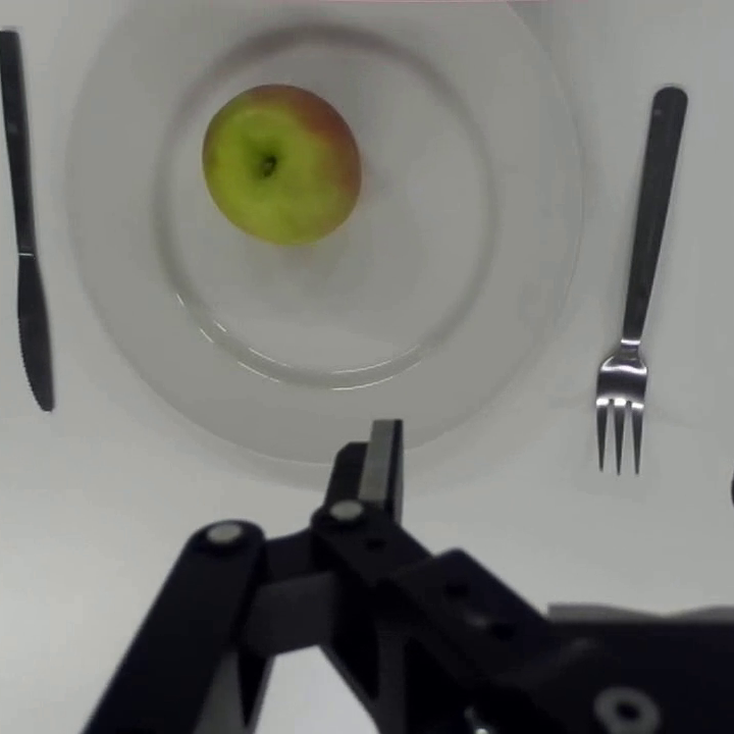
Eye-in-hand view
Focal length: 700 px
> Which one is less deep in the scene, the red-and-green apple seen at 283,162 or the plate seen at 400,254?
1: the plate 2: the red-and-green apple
2
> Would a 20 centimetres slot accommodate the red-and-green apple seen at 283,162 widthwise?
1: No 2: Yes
2
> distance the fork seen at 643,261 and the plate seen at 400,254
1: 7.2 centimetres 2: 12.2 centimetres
2
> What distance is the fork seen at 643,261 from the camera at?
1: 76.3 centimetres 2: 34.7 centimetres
2
